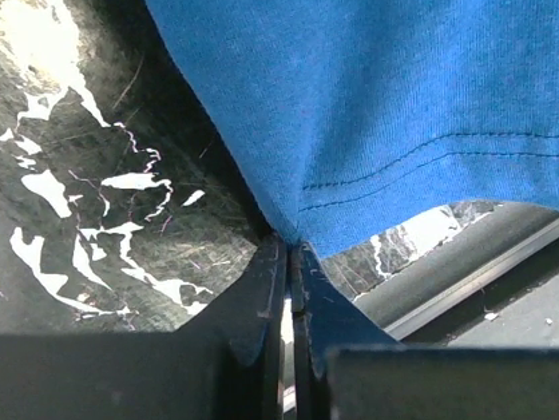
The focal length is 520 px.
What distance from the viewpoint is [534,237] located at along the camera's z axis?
0.184 metres

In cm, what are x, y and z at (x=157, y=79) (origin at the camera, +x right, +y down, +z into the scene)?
(-2.9, -3.1, 12.2)

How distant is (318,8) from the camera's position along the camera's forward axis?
4.51 inches

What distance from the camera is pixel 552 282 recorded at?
0.623ft

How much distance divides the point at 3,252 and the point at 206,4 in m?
0.083

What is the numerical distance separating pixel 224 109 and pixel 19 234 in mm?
63

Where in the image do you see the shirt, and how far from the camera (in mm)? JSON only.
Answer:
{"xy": [403, 20], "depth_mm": 113}

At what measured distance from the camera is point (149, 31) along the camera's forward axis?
11.6 centimetres

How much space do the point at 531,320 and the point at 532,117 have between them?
0.105m

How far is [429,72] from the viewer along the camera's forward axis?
119mm

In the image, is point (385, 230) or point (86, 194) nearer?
point (86, 194)

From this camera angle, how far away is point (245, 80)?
120mm

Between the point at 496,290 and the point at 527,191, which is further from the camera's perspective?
the point at 496,290

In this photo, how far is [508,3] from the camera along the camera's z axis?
0.108 metres

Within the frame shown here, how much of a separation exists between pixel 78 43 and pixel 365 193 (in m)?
0.080

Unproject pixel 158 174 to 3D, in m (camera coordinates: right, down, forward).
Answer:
(-0.031, -0.009, 0.135)

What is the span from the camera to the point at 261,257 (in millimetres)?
125

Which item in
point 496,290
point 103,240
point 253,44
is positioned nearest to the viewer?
point 253,44
